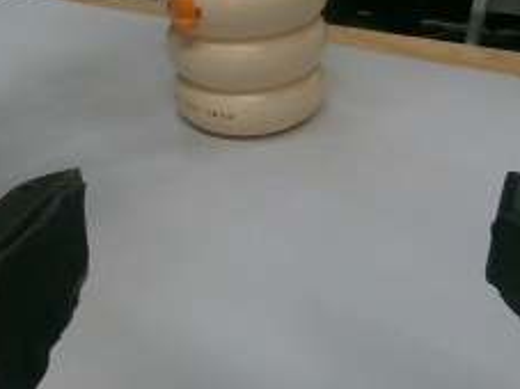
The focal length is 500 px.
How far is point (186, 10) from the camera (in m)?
0.269
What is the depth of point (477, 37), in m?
1.568
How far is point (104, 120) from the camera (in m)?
0.351
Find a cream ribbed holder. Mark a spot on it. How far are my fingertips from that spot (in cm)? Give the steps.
Where the fingertips would meet: at (277, 200), depth ≈ 11.2 cm
Cream ribbed holder: at (246, 30), depth ≈ 27.3 cm
Ahead = object depth - fingertip depth = 27.3 - 11.2 = 16.1 cm
Right of the fingertips ≈ -0.4 cm
Down from the fingertips ≈ -8.3 cm
Total distance = √(ahead² + right² + down²) = √(16.1² + (-0.4)² + (-8.3)²) = 18.1 cm
